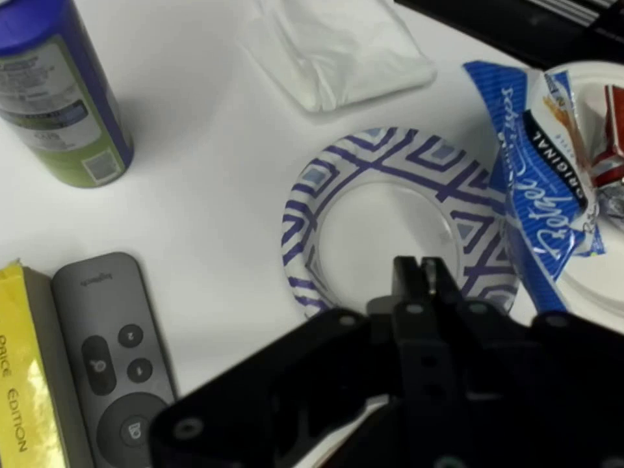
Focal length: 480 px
- the remote at x=106, y=351 camera range: 10 inches
- the remote at x=106, y=351 to pixel x=184, y=203 dist: 4 inches
- more remote of the dish at x=378, y=227 and the blue bag at x=541, y=188: the dish
- depth to pixel x=580, y=81: 14 inches
- pixel x=504, y=134 depth: 10 inches
- camera-to-pixel x=474, y=195 distance: 12 inches
- pixel x=184, y=203 range from camera: 12 inches
- camera-to-pixel x=20, y=162 distance: 11 inches
